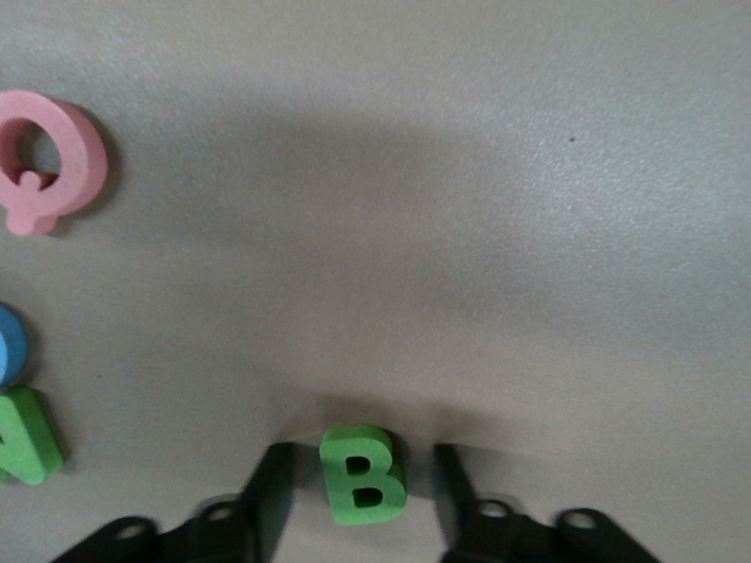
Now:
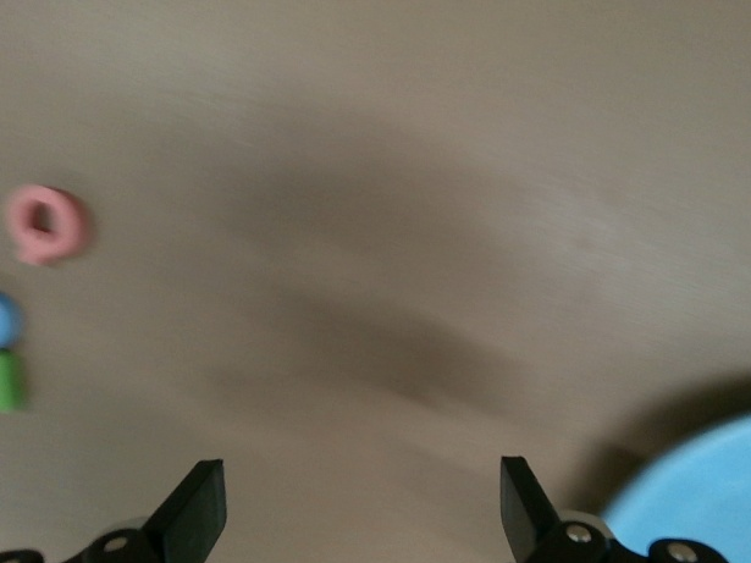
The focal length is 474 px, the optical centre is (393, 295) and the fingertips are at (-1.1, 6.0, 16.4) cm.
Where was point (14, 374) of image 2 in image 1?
[29, 421]
